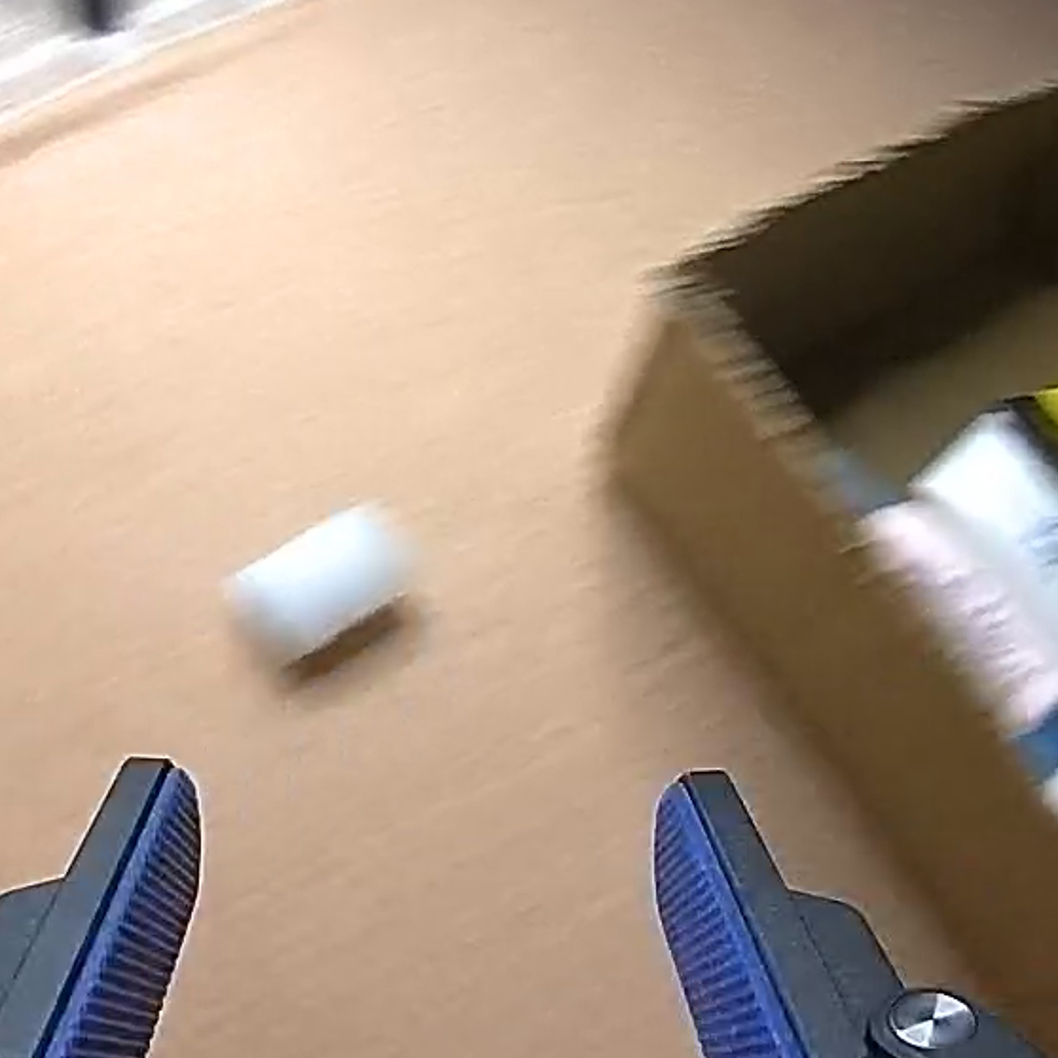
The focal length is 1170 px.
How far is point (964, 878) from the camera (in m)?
0.19
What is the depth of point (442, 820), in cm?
21.6
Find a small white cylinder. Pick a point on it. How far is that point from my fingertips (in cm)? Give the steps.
Where the fingertips would meet: at (424, 785), depth ~ 13.1 cm
Small white cylinder: at (323, 581), depth ~ 22.6 cm
Forward = object depth - fingertip depth = 22.6 - 13.1 = 9.5 cm
Right of the fingertips ~ -2.0 cm
Down from the fingertips ~ -1.5 cm
Distance = sqrt(forward**2 + right**2 + down**2) = sqrt(9.5**2 + (-2.0)**2 + (-1.5)**2) = 9.8 cm
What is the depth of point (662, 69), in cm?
33.0
